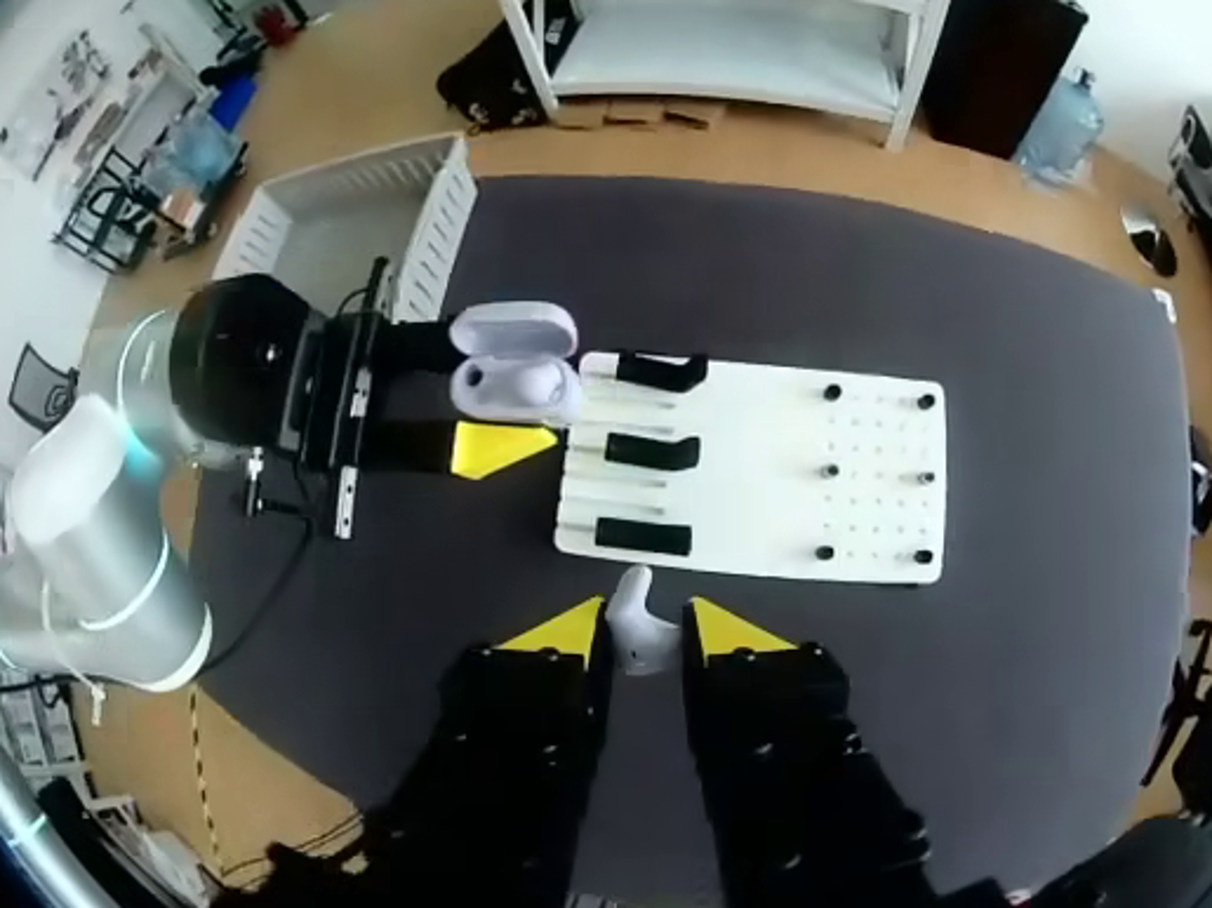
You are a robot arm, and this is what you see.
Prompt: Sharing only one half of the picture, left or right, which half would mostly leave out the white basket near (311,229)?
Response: right

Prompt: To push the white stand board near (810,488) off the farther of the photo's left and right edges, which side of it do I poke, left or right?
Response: right

